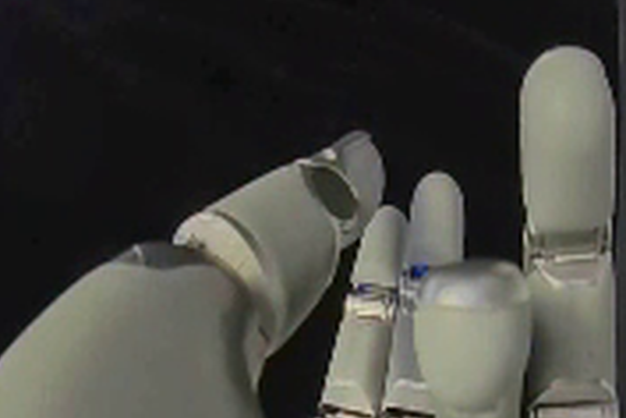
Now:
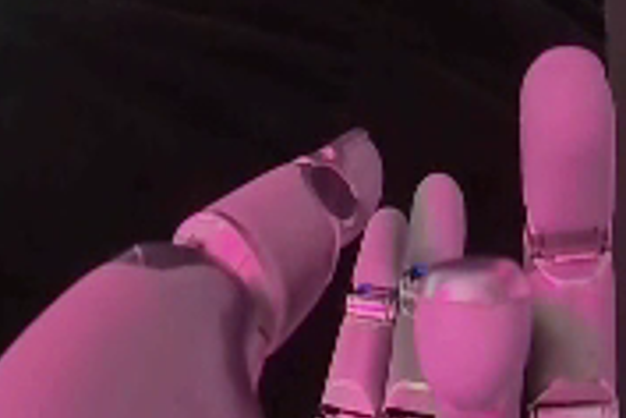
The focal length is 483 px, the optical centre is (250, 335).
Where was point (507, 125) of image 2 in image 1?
[517, 64]
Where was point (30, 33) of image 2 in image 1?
[33, 1]
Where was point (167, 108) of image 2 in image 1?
[176, 62]
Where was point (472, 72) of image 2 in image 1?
[479, 13]
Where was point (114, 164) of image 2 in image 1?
[125, 121]
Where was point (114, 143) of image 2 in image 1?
[124, 100]
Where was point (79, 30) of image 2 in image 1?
out of view
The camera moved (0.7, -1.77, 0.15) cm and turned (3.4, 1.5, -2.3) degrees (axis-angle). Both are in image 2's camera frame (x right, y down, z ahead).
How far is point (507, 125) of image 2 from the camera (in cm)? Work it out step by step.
In image 1: (517, 64)
Lens distortion: too large to triangulate
Depth ~ 61.4 cm
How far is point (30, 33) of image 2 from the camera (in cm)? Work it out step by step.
In image 1: (33, 1)
Lens distortion: too large to triangulate
Depth ~ 80.3 cm
